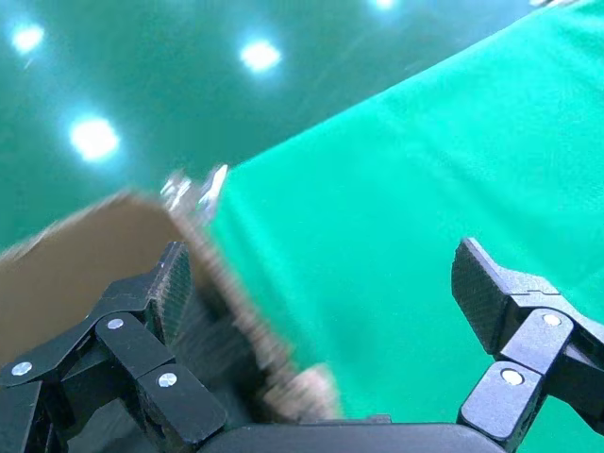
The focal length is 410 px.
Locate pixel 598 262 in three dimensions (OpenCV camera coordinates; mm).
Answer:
(312, 38, 434)

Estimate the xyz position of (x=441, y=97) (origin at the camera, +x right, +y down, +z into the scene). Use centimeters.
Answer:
(17.4, -16.2, 51.9)

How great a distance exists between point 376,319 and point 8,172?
1.449 feet

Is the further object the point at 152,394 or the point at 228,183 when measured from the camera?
the point at 228,183

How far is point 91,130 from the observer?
1.597ft

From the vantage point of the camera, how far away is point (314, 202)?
1.508ft

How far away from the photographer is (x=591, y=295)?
418 mm

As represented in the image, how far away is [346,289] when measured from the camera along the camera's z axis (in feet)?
1.391

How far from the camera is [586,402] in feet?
0.335

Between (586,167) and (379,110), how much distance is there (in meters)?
0.249

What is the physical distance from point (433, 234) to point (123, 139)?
0.375m

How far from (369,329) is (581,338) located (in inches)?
12.30

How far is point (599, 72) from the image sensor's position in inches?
21.30

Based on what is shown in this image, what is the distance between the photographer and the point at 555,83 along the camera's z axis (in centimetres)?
53.2

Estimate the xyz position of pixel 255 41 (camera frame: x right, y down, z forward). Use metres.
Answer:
(-0.063, -0.248, 0.550)

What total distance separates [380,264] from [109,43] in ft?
1.487

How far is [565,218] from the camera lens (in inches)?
17.90

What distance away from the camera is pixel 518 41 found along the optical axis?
1.833 feet

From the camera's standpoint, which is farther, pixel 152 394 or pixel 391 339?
pixel 391 339

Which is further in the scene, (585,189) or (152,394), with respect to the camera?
(585,189)

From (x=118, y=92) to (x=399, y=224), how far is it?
38.0cm
